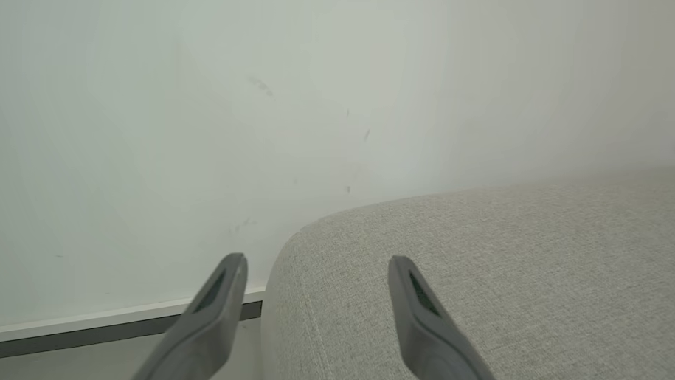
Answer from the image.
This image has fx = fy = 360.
Point <600, 305> is at a depth of 21 cm.
In camera coordinates, the grey seat at <589, 280> has a depth of 23 cm.
The distance from the camera to point <307, 188> is 60 cm.
The distance between the lens and point <372, 276> is 27 cm.
The range from the camera to point <274, 242> is 63 cm.
Point <177, 209> is at a depth of 56 cm.
The straight-line distance between the grey seat at <589, 280> and point <372, 276> is 14 cm.
The actual distance between point <307, 188> and point <600, 305> is close to 45 cm.
